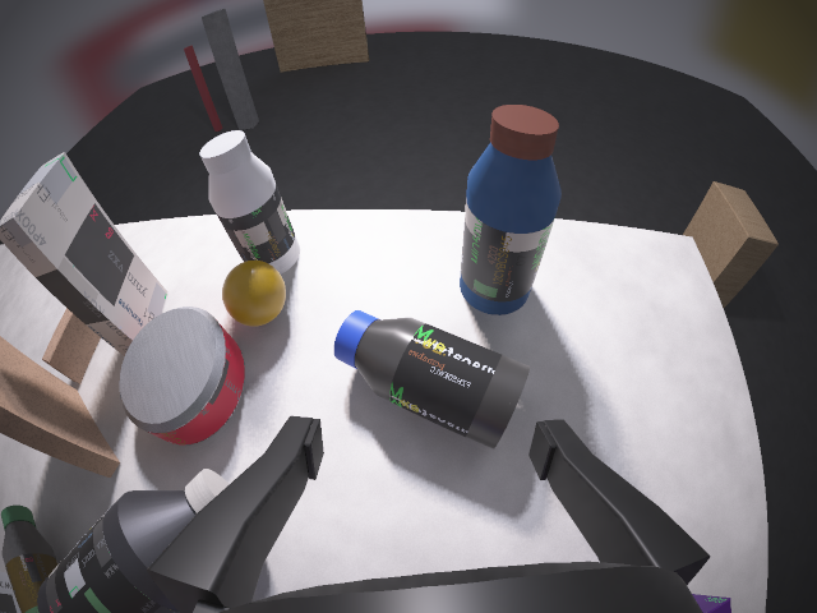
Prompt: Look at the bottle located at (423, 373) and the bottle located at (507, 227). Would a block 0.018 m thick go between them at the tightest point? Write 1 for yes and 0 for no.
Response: 1

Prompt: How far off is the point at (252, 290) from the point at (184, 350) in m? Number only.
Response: 0.055

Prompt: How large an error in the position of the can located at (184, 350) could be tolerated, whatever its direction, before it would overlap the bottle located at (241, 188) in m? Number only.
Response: 0.051

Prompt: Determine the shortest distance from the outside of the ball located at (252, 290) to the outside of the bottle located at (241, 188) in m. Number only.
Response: 0.009

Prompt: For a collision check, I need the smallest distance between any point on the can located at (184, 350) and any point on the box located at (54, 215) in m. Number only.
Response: 0.012

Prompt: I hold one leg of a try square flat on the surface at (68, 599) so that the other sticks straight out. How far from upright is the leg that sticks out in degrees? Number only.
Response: 1

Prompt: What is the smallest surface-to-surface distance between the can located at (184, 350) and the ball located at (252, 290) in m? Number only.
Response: 0.009

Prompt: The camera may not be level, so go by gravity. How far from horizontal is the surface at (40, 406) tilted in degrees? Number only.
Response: 90

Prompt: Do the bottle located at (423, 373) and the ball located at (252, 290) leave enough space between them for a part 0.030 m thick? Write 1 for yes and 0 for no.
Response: 1

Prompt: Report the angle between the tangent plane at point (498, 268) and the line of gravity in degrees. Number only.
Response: 0

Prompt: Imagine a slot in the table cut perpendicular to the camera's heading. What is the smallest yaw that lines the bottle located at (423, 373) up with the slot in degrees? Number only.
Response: 28

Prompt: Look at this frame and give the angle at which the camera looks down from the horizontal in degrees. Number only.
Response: 56

